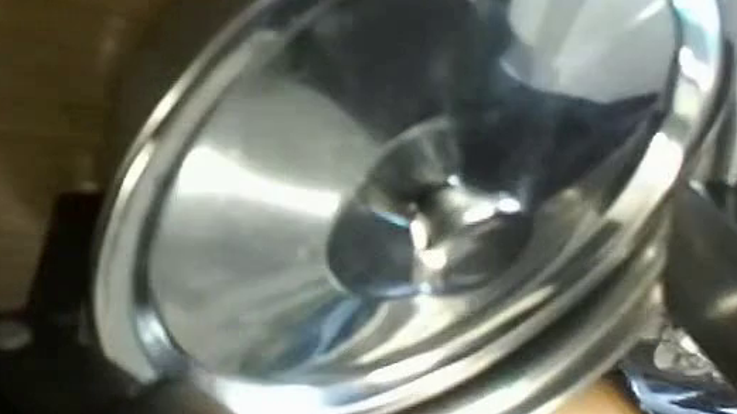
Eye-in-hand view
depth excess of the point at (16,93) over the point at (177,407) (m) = 0.058
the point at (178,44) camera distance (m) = 0.140
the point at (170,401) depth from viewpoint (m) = 0.096
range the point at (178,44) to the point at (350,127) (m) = 0.031
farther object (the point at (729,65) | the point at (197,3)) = point at (729,65)
